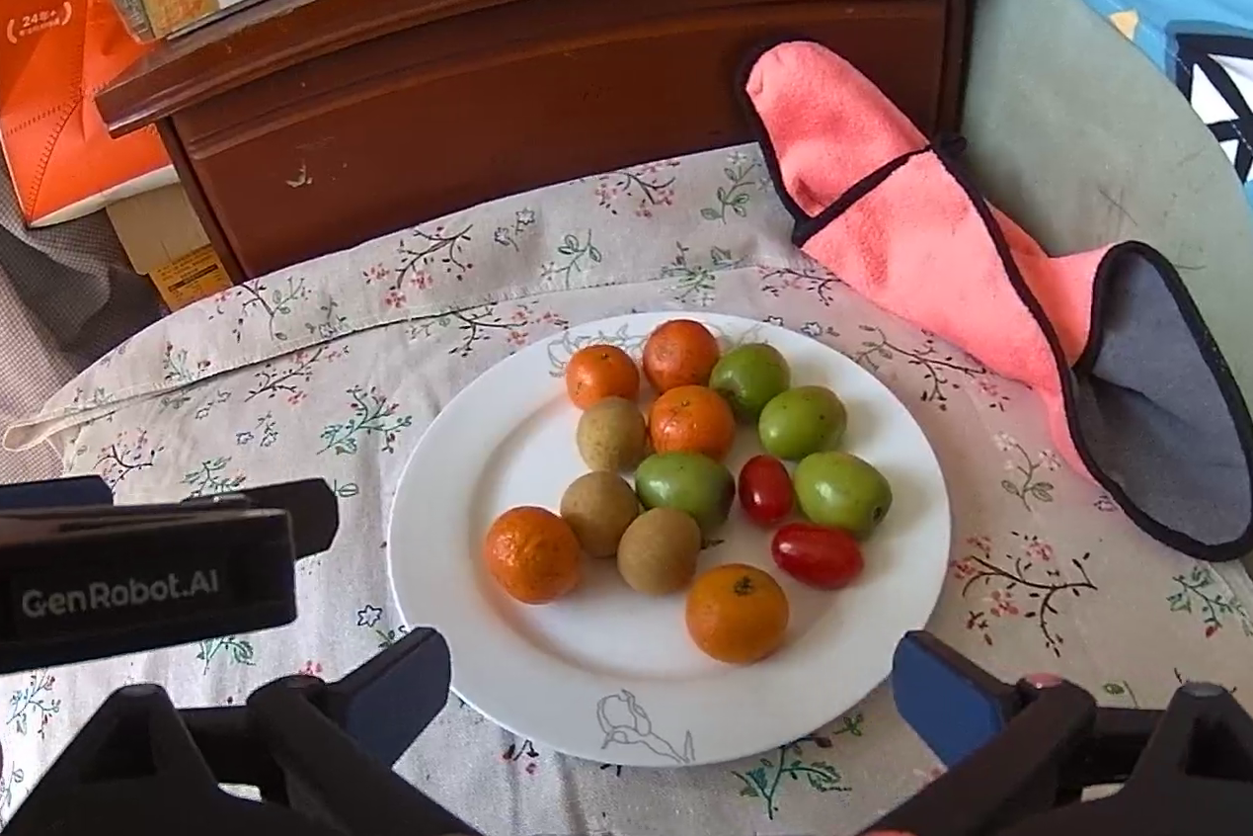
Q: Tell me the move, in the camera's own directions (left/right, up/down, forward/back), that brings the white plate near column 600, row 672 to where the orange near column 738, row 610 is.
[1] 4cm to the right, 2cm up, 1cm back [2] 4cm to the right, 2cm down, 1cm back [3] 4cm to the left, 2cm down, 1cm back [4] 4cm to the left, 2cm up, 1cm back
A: [1] 4cm to the right, 2cm up, 1cm back
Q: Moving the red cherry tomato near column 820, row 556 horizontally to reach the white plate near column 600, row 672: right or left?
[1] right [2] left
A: [2] left
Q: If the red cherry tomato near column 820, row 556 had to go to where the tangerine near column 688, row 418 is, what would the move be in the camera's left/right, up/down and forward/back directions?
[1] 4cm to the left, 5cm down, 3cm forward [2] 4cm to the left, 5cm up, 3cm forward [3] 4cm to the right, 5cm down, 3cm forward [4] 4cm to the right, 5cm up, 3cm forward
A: [2] 4cm to the left, 5cm up, 3cm forward
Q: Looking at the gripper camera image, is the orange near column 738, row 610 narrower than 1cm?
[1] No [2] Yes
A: [1] No
